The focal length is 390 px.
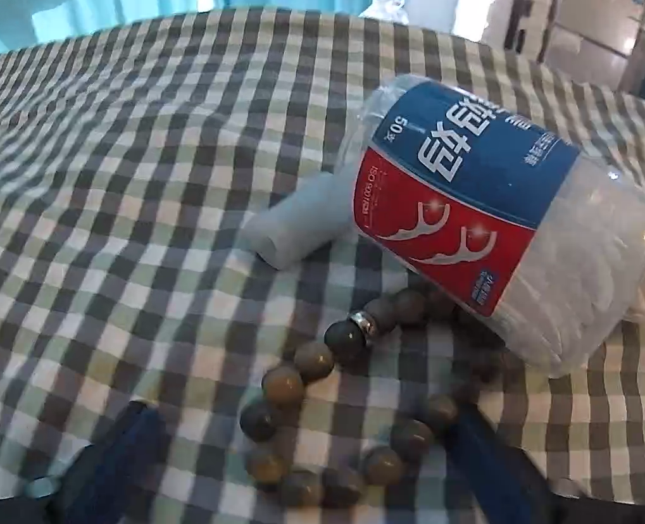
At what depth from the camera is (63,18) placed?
68.8 centimetres

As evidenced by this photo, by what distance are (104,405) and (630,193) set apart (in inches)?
6.08

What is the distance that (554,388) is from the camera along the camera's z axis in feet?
0.349

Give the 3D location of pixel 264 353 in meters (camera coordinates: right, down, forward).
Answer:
(-0.017, 0.026, 0.110)

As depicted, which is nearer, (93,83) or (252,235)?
(252,235)

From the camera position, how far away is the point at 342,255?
0.134 metres

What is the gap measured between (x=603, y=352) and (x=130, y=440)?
0.154 metres

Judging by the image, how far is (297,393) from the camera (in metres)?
0.099

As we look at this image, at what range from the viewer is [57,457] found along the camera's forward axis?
8.3cm

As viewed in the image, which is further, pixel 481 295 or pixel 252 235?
pixel 252 235

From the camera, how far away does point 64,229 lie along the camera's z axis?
0.443 feet

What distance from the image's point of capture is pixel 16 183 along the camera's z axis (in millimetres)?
148

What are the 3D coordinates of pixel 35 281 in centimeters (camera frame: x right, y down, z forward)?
(-10.8, 0.5, 11.9)

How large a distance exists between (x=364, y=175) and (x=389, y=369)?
0.055m

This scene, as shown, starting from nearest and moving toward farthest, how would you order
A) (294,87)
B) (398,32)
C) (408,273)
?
(408,273)
(294,87)
(398,32)

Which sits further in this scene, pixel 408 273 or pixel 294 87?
pixel 294 87

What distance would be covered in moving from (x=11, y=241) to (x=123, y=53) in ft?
0.525

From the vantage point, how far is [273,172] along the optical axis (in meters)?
0.153

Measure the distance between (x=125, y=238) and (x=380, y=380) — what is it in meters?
0.106

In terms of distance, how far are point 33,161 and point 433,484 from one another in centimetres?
22.5

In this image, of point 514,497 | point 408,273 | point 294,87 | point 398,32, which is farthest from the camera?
point 398,32

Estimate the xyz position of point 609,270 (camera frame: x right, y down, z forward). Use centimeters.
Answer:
(6.3, 0.0, 6.9)

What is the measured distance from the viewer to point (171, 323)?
11.5cm
